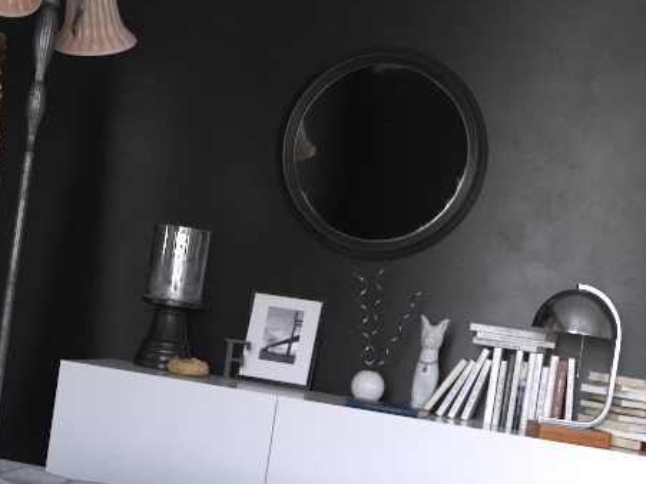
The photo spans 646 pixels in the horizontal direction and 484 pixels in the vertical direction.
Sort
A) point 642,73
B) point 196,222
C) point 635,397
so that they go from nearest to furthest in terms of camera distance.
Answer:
point 635,397 → point 642,73 → point 196,222

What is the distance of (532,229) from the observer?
17.7ft

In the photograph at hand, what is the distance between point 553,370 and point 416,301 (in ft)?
2.40

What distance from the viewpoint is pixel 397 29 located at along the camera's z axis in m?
5.60

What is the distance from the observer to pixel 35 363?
5852 millimetres

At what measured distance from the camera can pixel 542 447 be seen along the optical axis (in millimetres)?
4680

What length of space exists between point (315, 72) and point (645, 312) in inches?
68.6

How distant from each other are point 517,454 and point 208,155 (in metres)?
2.00

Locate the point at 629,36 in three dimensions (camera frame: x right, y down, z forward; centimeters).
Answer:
(126, -85, 538)

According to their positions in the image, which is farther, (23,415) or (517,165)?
(23,415)

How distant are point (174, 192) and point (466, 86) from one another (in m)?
1.38

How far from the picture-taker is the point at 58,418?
5107mm

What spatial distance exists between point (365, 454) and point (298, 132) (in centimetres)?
155

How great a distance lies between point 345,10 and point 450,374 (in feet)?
5.57

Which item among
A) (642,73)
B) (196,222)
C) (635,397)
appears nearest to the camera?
(635,397)

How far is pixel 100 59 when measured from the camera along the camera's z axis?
589 cm

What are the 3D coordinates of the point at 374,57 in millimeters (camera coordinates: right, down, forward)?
(220, -790, 5553)

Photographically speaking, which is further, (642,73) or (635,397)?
(642,73)

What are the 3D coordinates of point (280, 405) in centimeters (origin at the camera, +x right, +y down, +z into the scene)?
(-17, 64, 490)

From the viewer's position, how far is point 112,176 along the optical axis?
5.83 meters

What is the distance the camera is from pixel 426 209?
5477 mm

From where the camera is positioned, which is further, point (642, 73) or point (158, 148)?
point (158, 148)

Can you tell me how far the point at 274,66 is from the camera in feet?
18.7
